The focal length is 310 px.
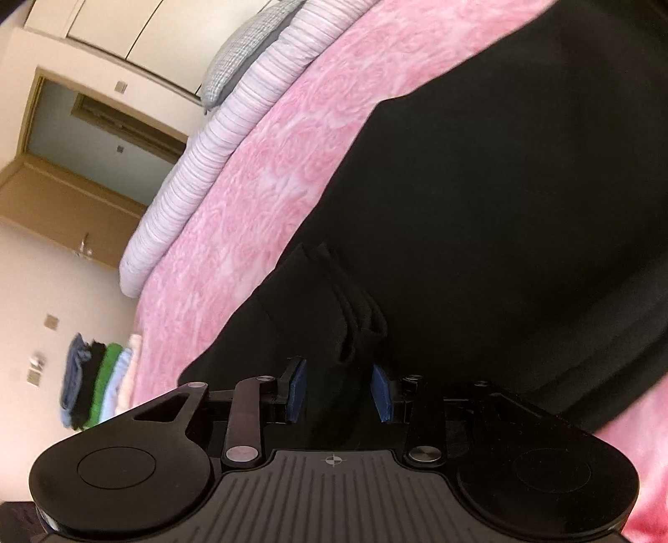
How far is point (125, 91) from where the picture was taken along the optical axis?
1494mm

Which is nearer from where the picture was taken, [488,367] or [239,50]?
[488,367]

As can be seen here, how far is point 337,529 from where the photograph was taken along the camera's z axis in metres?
0.039

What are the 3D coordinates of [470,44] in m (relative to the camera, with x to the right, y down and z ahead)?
(0.139, -0.250, 0.223)

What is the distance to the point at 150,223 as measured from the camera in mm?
872

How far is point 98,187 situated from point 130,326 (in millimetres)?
1262

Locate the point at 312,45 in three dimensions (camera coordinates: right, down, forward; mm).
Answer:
(-47, -539, 535)

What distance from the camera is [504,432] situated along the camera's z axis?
2.37 inches

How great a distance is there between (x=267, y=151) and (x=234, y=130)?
0.230m

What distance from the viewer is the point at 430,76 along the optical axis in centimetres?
25.6

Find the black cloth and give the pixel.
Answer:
(358,317)

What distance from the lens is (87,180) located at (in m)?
1.931

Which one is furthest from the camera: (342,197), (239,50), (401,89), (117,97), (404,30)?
(117,97)

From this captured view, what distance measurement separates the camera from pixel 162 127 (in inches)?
71.41

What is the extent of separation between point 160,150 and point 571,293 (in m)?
3.706

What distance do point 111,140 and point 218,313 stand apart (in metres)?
3.444

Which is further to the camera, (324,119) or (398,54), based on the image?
(324,119)

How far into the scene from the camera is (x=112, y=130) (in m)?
2.343
